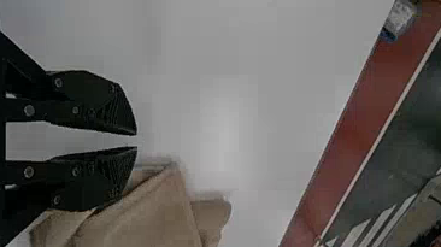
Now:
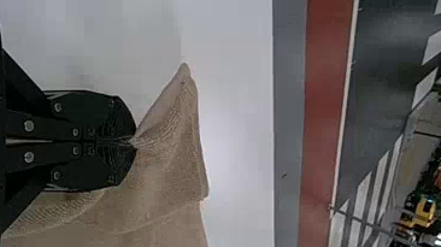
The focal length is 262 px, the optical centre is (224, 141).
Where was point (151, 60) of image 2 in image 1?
[231, 125]
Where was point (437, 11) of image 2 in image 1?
out of view
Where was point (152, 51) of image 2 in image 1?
[236, 118]
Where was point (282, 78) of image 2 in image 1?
hidden
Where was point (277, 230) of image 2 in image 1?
hidden
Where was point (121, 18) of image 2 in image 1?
[223, 91]
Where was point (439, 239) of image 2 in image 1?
out of view
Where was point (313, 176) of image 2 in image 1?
[315, 205]
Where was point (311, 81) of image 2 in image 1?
[349, 118]
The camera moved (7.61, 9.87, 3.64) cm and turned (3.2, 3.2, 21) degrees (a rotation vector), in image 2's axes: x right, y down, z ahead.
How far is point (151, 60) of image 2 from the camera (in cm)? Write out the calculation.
Match in image 1: (231, 125)
Lens distortion: small
With the camera's turn undone = (231, 125) rotated by (-3.2, -3.2, -21) degrees = (213, 141)
Parallax in y = 141 − 60 = 81 px
Pixels from centre = 141 − 141 = 0 px
Depth = (focal length × move down − pixels from centre × move ahead) ÷ parallax = (262 × 9.87 − 0 × 3.64) ÷ 81 = (2585.94 − 0) ÷ 81 = 2585.94 ÷ 81 = 31.9 cm
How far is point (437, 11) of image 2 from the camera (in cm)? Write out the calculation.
Match in image 1: out of view, so can't triangulate
Depth ≈ 490.3 cm
